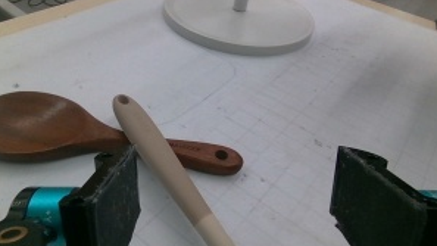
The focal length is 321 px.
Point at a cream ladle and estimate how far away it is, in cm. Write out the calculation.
Location: (202, 218)
Edge pixels: (190, 221), (210, 207)
Size in the image = √((210 − 190)² + (221 − 207)²) = 24 px
True size ≈ 1.4 cm
Distance = focal length × true size ÷ size in the image = 321 × 1.4 ÷ 24 = 18.7 cm
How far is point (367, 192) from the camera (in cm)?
8.4
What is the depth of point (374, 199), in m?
0.081
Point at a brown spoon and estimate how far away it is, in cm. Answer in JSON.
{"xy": [48, 125], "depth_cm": 25.0}
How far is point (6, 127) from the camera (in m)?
0.244
